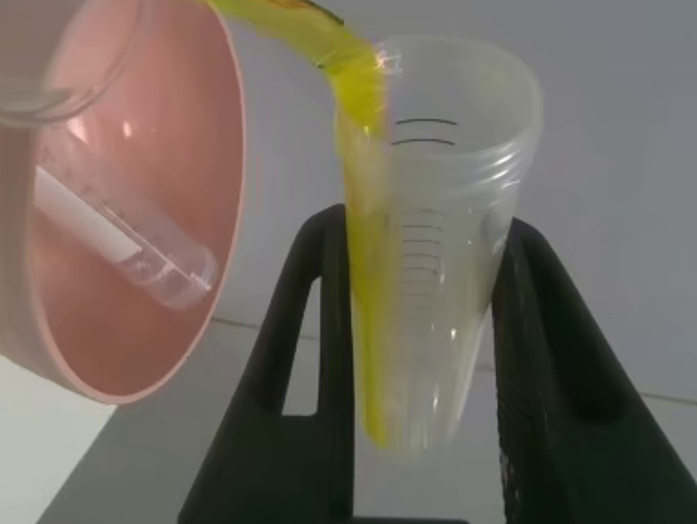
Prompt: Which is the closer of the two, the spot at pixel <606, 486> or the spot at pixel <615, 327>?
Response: spot at pixel <606, 486>

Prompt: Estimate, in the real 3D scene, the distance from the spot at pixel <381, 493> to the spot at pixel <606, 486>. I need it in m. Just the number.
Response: 0.482

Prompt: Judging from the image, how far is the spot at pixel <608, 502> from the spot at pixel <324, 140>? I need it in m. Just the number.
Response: 0.286

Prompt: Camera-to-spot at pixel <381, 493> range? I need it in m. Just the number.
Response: 0.519

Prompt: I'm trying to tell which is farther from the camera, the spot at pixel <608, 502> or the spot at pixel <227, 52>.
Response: spot at pixel <227, 52>

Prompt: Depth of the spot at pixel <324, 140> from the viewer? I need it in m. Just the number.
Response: 0.334

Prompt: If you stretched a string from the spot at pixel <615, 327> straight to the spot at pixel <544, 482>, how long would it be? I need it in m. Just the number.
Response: 0.328

